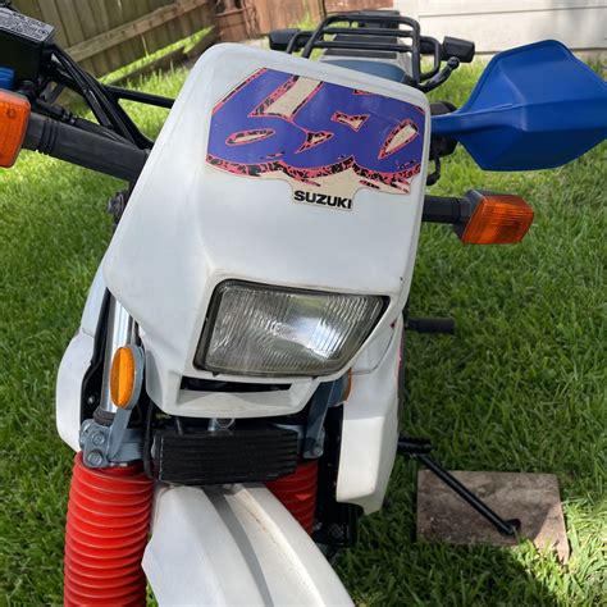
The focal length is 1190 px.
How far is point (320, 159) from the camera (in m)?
1.112
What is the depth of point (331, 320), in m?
1.145
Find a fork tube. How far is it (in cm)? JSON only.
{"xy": [113, 343], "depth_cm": 132.3}
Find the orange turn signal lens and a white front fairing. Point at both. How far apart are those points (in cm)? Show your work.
Orange turn signal lens: pixel (498, 220), depth ~ 133.2 cm
White front fairing: pixel (255, 229), depth ~ 108.1 cm
Offset in the image plane ~ 26.3 cm
Depth offset = 133.2 - 108.1 = 25.1 cm
Distance = sqrt(offset in the image plane**2 + depth offset**2) = sqrt(26.3**2 + 25.1**2) = 36.4 cm
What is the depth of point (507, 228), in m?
1.344
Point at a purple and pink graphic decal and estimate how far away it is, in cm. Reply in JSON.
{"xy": [316, 136], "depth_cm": 111.5}
